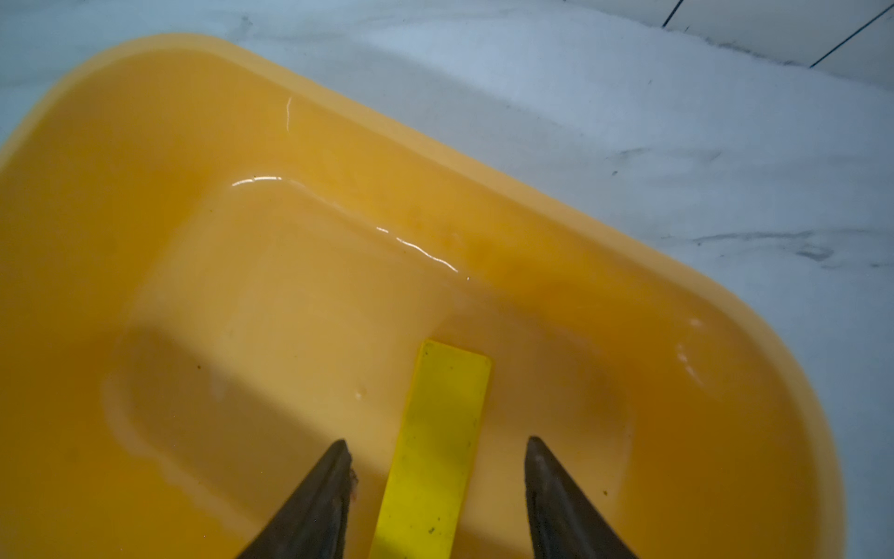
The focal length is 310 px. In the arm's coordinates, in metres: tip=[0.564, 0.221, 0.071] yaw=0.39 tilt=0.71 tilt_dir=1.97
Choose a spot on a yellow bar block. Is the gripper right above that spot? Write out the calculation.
Yellow bar block: at (433, 460)
Spot straight below the gripper: (436, 435)
Gap right in the image ≈ -0.002 m
Gap up in the image ≈ -0.009 m
Image right, in the arm's axes = (cos(yaw), sin(yaw)) = (cos(0.39), sin(0.39)) = (0.925, 0.380)
Image up, in the arm's axes = (-sin(yaw), cos(yaw)) = (-0.380, 0.925)
Move = gap right · image right + gap up · image up = -0.002 · (0.925, 0.380) + (-0.009) · (-0.380, 0.925) = (0.002, -0.009) m
Goal = tip + move = (0.564, 0.221) + (0.002, -0.009) = (0.566, 0.212) m
Distance to move = √(0.002² + (-0.009)²) = 0.009 m
Lined up (within 0.02 m)? 0.009 < 0.02, so yes
